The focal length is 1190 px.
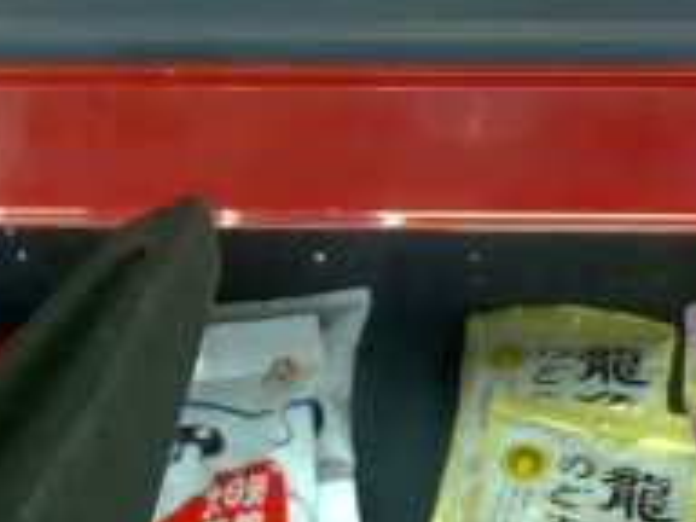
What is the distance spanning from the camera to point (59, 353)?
0.349 ft

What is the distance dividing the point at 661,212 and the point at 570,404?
1.430ft

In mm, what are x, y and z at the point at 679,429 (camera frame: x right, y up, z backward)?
(196, -101, -688)

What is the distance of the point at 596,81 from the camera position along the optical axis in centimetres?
28.1

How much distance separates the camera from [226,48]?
0.989 feet

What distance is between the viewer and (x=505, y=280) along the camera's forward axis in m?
0.78

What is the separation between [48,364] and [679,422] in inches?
24.89

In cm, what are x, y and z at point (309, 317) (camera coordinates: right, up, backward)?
(-2.1, -3.5, -75.0)

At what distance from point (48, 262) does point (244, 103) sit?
0.55 meters

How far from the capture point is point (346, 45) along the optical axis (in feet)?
0.97

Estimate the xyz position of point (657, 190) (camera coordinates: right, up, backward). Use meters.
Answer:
(0.076, 0.017, -0.287)

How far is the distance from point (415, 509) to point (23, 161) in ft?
1.49

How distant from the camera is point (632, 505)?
2.206 ft

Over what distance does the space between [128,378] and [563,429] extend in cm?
61.6

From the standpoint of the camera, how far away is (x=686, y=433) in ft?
2.25

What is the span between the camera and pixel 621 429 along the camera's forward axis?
69.3cm

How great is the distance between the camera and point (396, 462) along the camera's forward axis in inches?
29.32

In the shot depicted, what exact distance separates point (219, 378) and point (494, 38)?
1.540 ft
